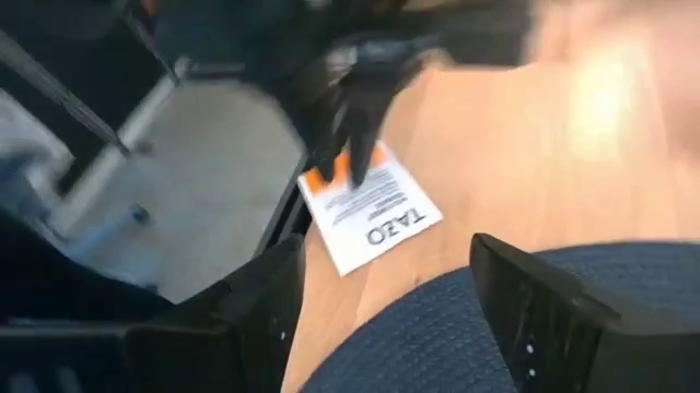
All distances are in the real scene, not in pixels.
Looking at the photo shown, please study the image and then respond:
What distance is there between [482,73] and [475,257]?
21.4cm

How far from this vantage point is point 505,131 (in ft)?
0.753

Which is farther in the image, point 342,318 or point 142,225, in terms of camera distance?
point 142,225

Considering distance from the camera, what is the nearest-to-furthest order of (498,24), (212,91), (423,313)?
(498,24) → (423,313) → (212,91)

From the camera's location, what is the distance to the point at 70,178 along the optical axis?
5.469ft

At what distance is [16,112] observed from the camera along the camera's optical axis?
1.455 meters

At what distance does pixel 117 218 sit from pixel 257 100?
2.752 ft

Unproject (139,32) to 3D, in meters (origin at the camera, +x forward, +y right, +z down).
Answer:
(2.006, -1.207, -0.936)

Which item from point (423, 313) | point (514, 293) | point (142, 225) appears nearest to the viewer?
point (514, 293)

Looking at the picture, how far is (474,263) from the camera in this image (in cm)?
9.3

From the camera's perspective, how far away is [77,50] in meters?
1.713

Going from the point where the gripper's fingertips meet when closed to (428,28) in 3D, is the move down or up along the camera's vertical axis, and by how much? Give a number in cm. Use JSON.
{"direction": "up", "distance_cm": 8.0}

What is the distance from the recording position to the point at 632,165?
0.192 m

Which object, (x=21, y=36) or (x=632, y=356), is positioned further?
(x=21, y=36)

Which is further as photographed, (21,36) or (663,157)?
(21,36)

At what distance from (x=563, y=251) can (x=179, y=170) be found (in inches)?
67.91

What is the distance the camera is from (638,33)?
0.805 feet

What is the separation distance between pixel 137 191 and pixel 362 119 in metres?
1.770

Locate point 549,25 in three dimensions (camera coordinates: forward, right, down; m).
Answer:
(0.275, 0.155, -0.134)

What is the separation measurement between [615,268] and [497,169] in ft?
0.259

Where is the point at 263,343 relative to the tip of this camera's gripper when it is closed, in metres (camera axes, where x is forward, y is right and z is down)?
(-0.041, -0.028, 0.010)

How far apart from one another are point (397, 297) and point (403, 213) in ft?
0.170

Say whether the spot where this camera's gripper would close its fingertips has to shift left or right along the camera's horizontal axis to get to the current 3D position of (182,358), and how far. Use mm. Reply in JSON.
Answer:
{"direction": "left", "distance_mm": 30}

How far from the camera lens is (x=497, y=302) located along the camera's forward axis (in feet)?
0.263

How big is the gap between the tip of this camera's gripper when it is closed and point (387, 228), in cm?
10.5

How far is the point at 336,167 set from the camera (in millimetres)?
223

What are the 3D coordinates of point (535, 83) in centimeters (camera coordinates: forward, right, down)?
(24.5, 12.8, -7.8)
